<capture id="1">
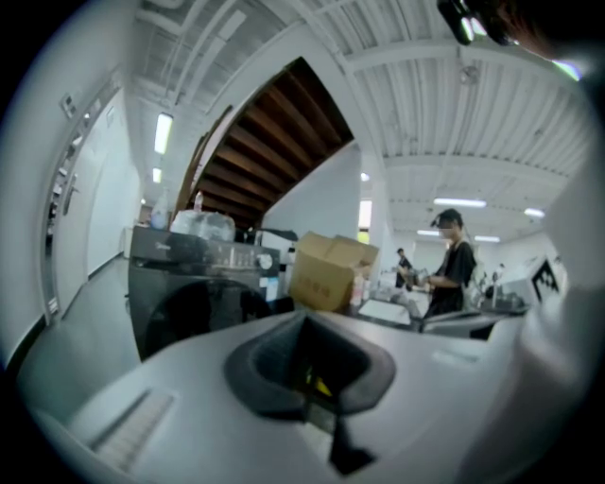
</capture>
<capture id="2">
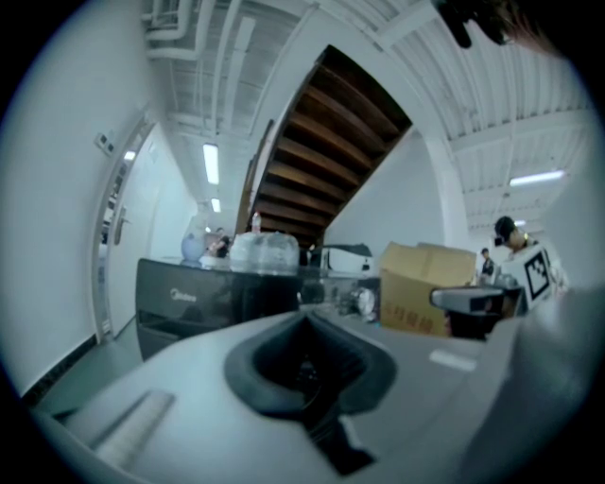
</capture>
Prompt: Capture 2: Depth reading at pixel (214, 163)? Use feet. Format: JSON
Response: {"result_ft": 6.0}

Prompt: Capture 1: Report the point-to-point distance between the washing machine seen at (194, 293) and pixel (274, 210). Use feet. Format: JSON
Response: {"result_ft": 7.2}

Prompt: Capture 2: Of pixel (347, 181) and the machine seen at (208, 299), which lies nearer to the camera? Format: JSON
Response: {"result": "machine seen at (208, 299)"}

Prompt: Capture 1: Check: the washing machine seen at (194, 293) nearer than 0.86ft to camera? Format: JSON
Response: {"result": false}

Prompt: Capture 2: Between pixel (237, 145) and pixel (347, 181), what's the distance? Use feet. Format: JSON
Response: {"result_ft": 5.6}

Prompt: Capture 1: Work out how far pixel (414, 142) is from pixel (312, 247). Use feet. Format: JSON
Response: {"result_ft": 7.1}

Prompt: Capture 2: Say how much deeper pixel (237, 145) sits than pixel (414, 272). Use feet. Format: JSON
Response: {"result_ft": 3.7}

